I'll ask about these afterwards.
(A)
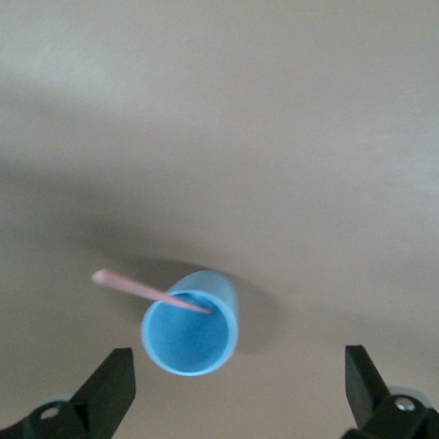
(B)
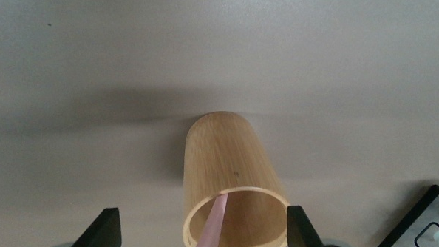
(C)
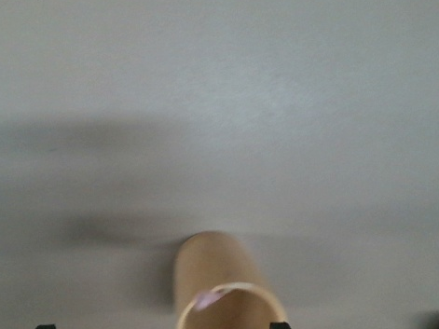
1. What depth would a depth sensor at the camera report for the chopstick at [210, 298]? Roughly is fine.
10 in, roughly.
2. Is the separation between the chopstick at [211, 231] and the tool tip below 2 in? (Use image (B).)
Yes
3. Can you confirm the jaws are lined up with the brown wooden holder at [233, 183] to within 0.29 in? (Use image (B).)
No
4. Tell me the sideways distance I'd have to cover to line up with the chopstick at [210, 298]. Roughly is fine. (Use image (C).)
It comes to 1 in to the right.
